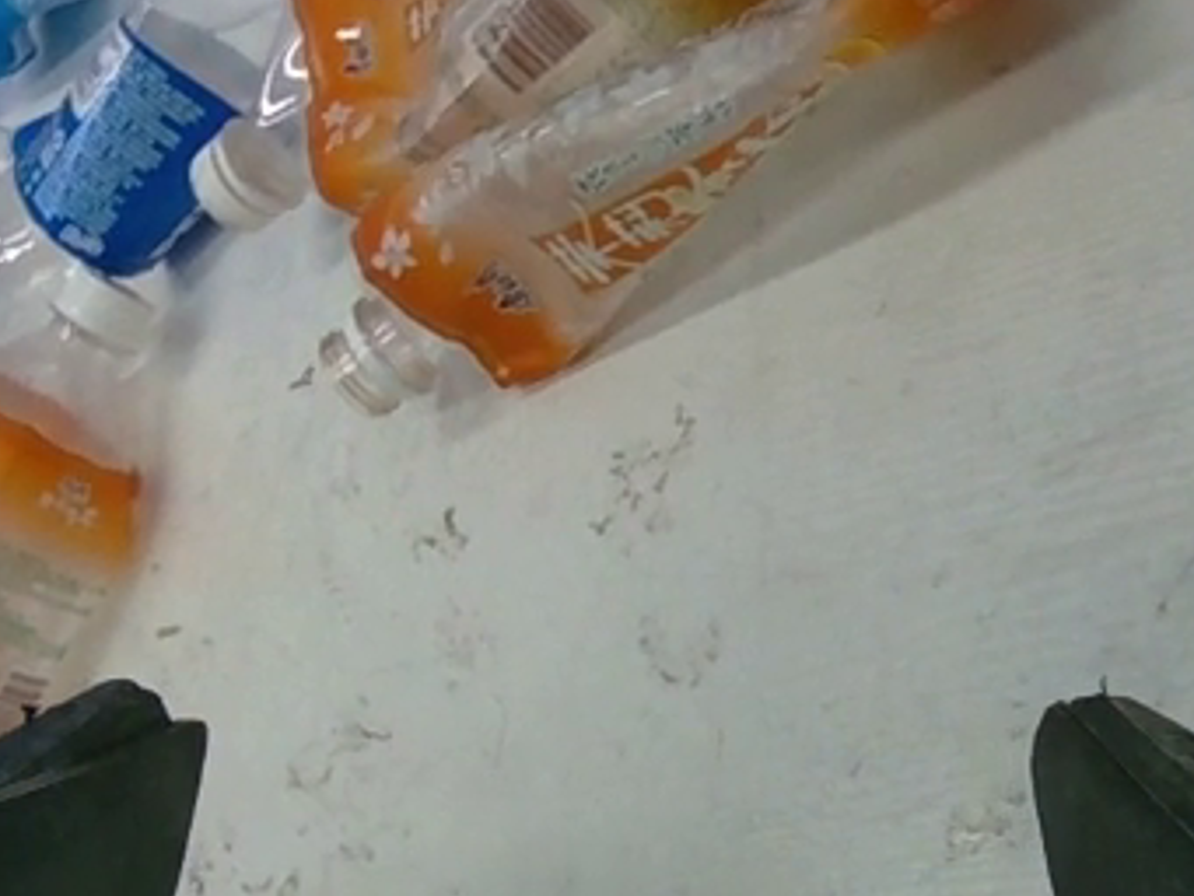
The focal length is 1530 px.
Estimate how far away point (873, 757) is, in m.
0.31
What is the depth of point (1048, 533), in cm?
30.4
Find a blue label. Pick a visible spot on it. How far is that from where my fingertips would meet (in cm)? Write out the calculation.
Where the fingertips would meet: at (609, 716), depth ≈ 14.9 cm
Blue label: at (99, 155), depth ≈ 49.7 cm
Forward = object depth - fingertip depth = 49.7 - 14.9 = 34.8 cm
Right of the fingertips ≈ -17.4 cm
Down from the fingertips ≈ -14.1 cm
Straight-line distance = √(forward² + right² + down²) = √(34.8² + (-17.4)² + (-14.1)²) = 41.4 cm
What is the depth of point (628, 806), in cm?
35.0
